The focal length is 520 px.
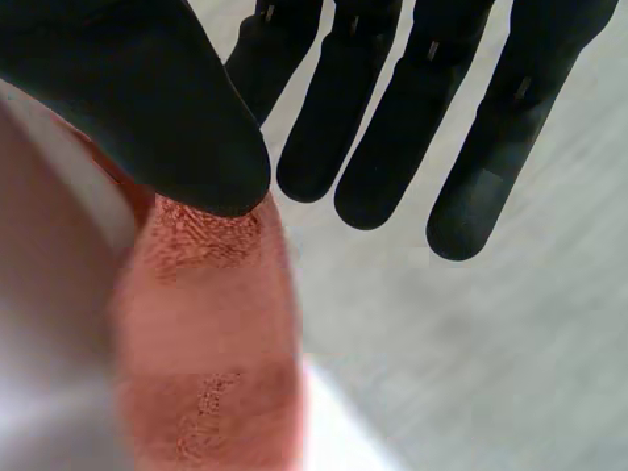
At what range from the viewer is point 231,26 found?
2.072 ft

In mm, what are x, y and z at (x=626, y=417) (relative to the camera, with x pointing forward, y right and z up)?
(529, 317, -185)

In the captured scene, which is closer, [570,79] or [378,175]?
[378,175]

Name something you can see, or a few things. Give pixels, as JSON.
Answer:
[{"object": "orange cloth", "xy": [212, 365]}]

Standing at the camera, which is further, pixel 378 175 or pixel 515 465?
pixel 515 465

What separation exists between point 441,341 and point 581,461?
7.27 inches

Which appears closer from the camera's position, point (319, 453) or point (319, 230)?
point (319, 453)

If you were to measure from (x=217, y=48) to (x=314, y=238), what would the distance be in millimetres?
264

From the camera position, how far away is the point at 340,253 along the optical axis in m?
0.602

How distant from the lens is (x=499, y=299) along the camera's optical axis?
558 mm

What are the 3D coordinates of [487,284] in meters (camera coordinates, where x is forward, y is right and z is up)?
(0.561, 0.186, -0.053)

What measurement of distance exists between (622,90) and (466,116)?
149 mm

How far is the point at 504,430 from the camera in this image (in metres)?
0.559

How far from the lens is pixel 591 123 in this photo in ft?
1.745

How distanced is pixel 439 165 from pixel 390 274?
132 mm

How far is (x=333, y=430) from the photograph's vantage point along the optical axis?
1.767ft

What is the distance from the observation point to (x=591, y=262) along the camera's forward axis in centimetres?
53.4

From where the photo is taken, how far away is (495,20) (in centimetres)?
55.4
